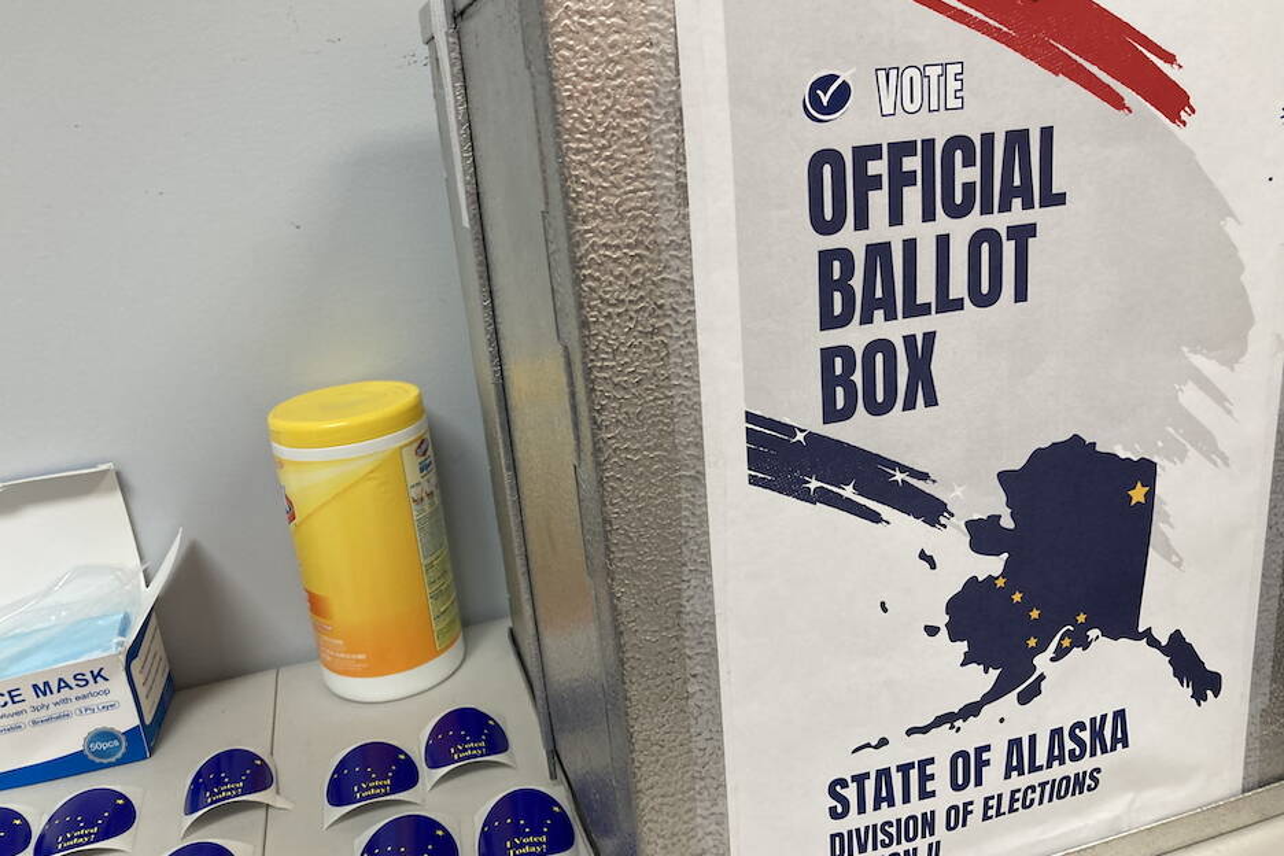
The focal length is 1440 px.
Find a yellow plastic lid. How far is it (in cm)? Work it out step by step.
Location: (346, 414)
Endpoints: (268, 428), (423, 401)
Span in pixels = √((423 - 268)² + (428 - 401)²) = 157 px
Actual span ≈ 9.5 cm
Distance from the camera = focal length · actual span / span in pixels = 1440 · 9.5 / 157 = 87.1 cm
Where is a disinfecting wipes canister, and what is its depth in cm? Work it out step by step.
Location: (369, 538)
Endpoints: (339, 387), (399, 697)
Span in pixels = √((399 - 339)² + (697 - 387)²) = 316 px
Actual span ≈ 19.6 cm
Distance from the camera = focal length · actual span / span in pixels = 1440 · 19.6 / 316 = 89.3 cm
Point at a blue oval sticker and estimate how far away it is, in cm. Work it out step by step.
Location: (371, 774)
Endpoints: (325, 789), (413, 762)
Span in pixels = √((413 - 325)² + (789 - 762)²) = 92 px
Actual span ≈ 5.3 cm
Distance from the camera = focal length · actual span / span in pixels = 1440 · 5.3 / 92 = 83.0 cm
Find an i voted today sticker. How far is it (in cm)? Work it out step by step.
Location: (231, 782)
Endpoints: (183, 796), (275, 771)
Span in pixels = √((275 - 183)² + (796 - 771)²) = 95 px
Actual span ≈ 5.5 cm
Distance from the camera = focal length · actual span / span in pixels = 1440 · 5.5 / 95 = 83.4 cm
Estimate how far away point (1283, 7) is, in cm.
63.1
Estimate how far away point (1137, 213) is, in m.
0.638
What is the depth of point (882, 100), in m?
0.595
